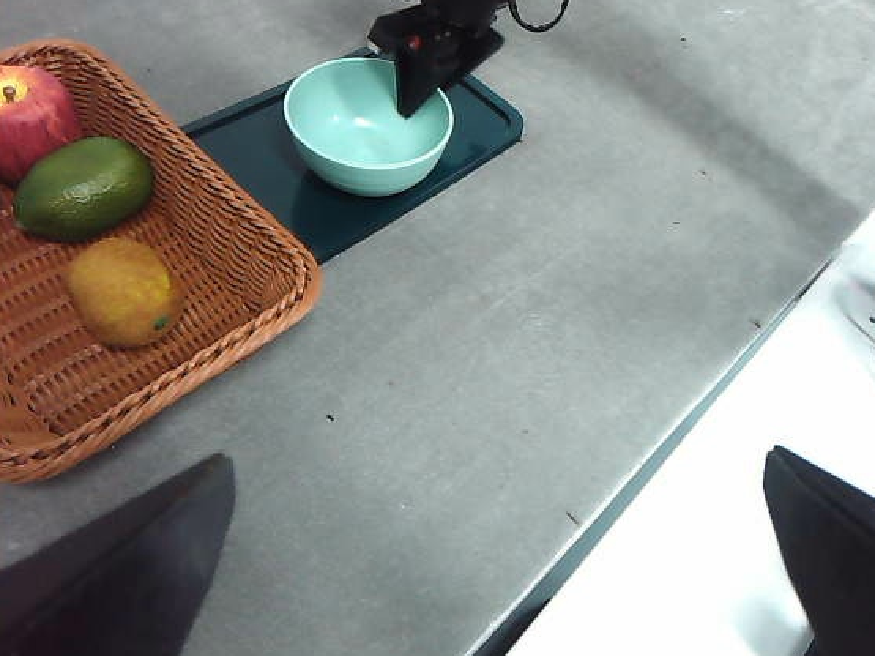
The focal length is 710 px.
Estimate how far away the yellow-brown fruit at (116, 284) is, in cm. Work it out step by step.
Physical span ≈ 6.6 cm
Edges: (88, 247), (158, 337)
Span in pixels = sqrt((158 - 88)^2 + (337 - 247)^2) = 114 px
Distance = focal length * physical span / span in pixels = 710 * 6.6 / 114 = 41.1 cm
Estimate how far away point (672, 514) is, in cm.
44.6
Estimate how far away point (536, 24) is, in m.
0.727
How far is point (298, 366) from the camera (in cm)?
45.6
